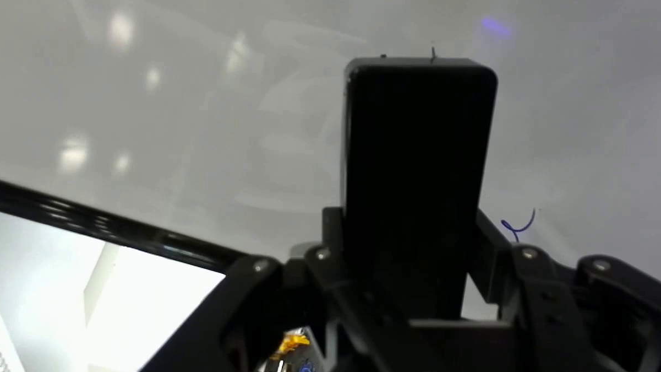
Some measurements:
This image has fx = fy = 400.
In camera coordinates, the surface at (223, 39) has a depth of 26.0 cm.
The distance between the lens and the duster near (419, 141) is 13.6 cm.
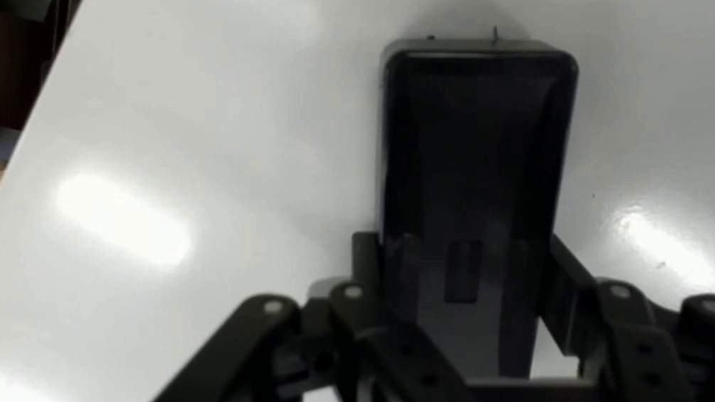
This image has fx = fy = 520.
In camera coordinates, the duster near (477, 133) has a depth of 13.7 cm.
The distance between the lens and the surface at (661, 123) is 16.0 cm.
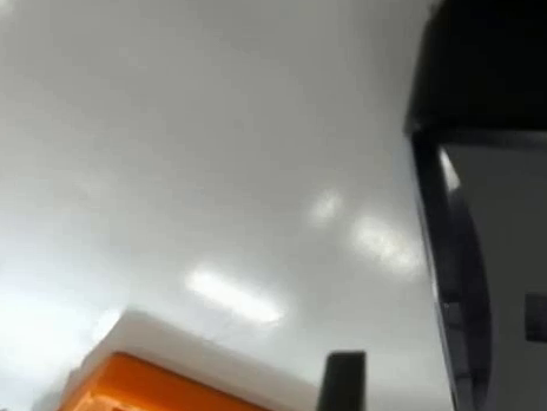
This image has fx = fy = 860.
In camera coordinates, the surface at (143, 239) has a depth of 24.9 cm.
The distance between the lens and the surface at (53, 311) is 31.5 cm.
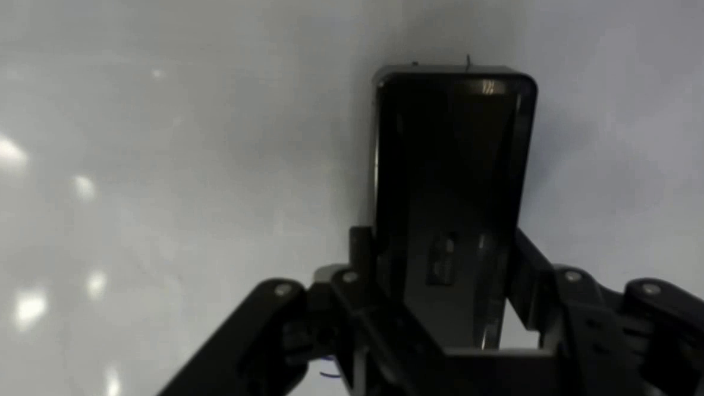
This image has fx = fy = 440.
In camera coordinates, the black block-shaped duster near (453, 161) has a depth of 13.9 cm.
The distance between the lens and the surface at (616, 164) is 18.8 cm.
